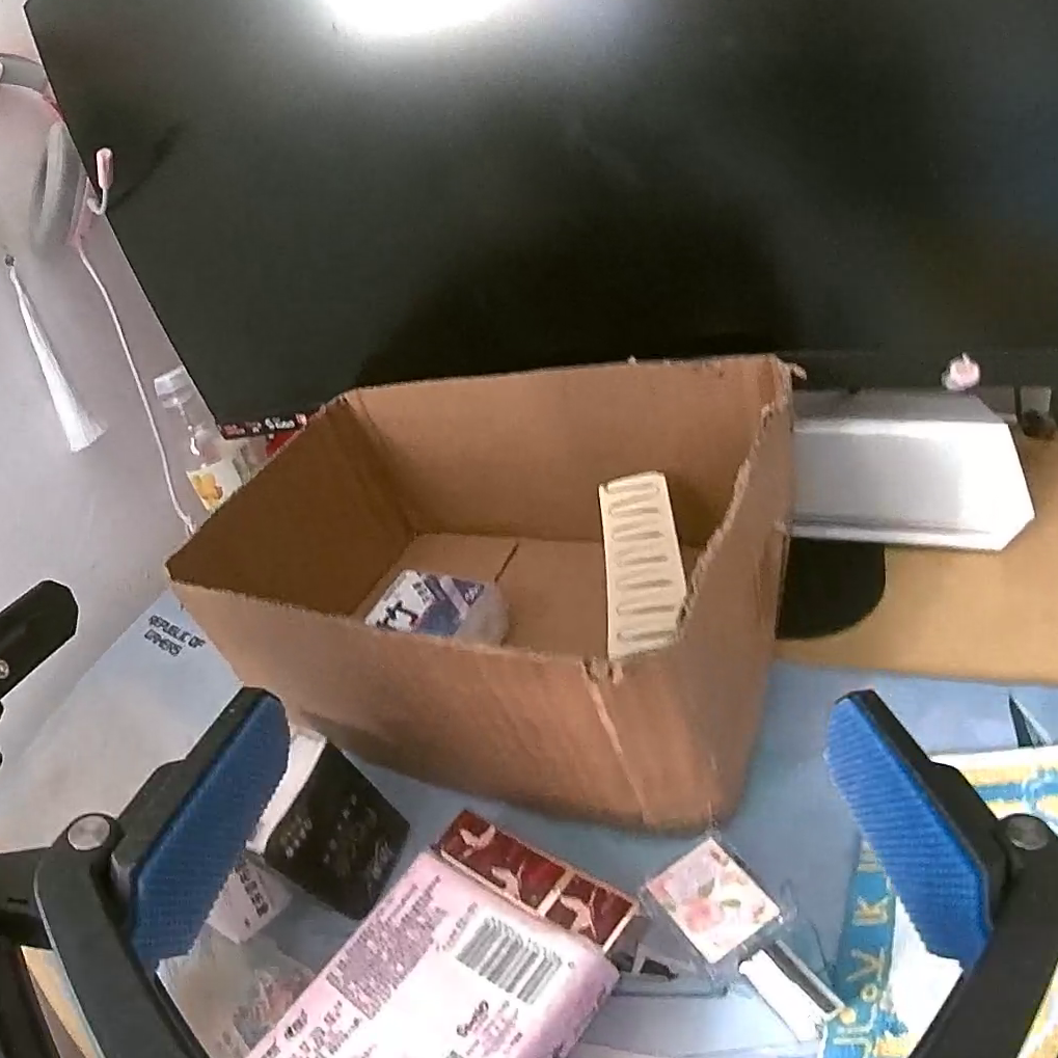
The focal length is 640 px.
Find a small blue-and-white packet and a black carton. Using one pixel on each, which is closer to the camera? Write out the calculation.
Small blue-and-white packet: pixel (436, 605), depth ≈ 28.0 cm
Black carton: pixel (343, 834), depth ≈ 18.9 cm
Compare the depths: 18.9 < 28.0
Closer: black carton
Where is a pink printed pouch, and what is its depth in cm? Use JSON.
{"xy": [426, 1015], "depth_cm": 12.7}
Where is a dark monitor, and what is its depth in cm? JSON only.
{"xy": [665, 164], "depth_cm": 20.9}
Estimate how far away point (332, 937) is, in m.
0.190
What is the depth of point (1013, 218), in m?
0.171
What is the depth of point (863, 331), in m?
0.227
